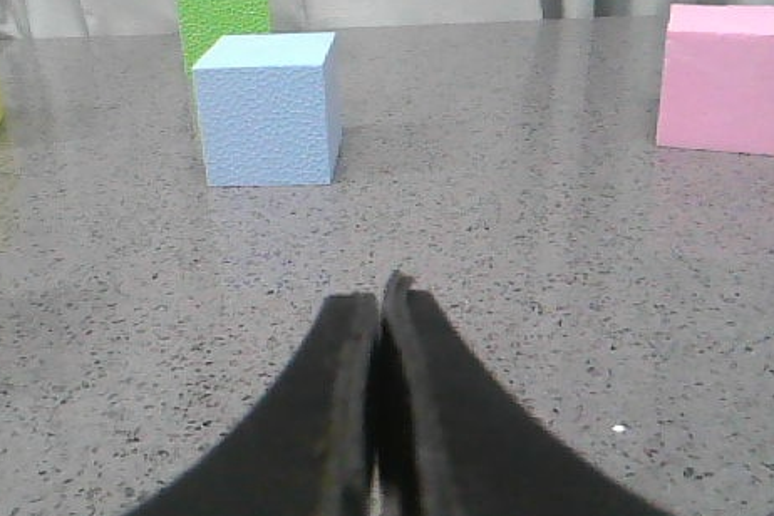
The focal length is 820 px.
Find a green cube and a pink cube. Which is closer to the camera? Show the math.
Green cube: at (220, 4), depth ~ 54.9 cm
Pink cube: at (737, 59), depth ~ 38.6 cm
Depths: 38.6 < 54.9
Closer to the camera: pink cube
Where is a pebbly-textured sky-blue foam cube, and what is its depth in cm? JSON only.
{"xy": [268, 108], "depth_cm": 37.7}
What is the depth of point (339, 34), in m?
0.67
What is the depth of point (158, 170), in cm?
41.9
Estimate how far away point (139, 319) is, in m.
0.29
